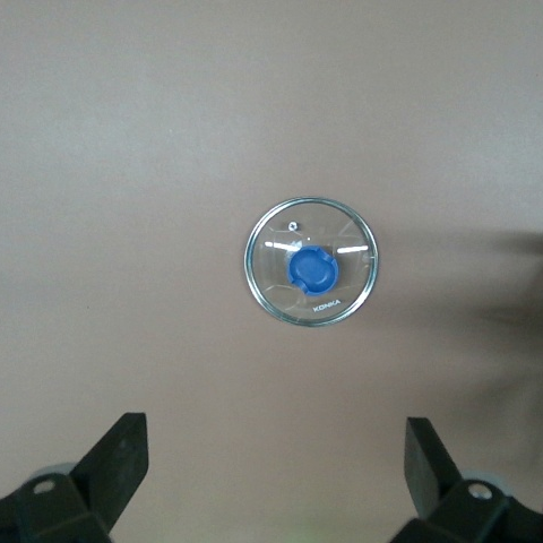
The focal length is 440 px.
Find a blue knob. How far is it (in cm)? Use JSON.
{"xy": [312, 266], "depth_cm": 52.7}
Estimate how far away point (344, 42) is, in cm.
52.7
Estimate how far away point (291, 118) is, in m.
0.54
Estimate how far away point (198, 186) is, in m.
0.56
